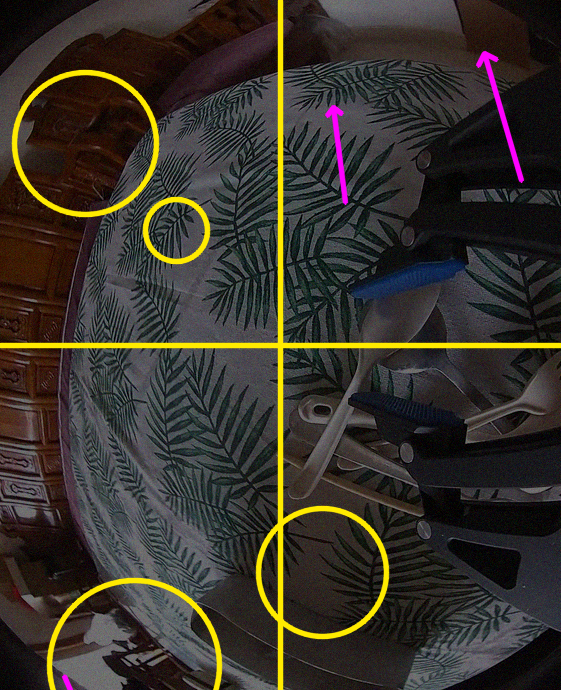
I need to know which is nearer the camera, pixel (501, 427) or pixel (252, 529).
Pixel (501, 427).
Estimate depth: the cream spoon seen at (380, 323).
121 millimetres.
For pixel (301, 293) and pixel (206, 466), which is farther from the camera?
Pixel (206, 466).
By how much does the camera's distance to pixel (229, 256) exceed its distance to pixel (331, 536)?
50 millimetres.
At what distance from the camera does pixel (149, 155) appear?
298 millimetres.
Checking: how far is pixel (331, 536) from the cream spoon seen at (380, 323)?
141 millimetres.
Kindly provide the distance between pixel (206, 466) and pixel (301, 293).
157 millimetres.
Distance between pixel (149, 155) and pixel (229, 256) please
316 millimetres.
